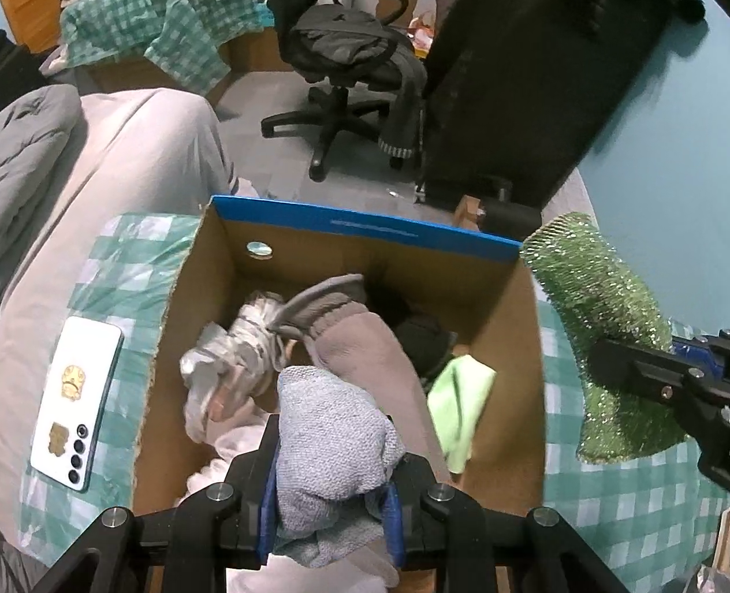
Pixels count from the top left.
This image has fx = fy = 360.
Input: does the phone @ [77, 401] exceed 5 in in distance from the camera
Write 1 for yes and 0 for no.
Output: 1
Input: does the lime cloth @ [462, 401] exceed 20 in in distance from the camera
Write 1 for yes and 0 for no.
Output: 0
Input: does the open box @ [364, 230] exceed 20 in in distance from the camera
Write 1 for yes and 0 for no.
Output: 0
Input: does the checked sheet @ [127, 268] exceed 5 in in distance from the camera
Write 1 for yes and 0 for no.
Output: 1
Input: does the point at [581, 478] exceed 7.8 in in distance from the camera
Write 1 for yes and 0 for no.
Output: 1
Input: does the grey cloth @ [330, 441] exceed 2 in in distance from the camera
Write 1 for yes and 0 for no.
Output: 1
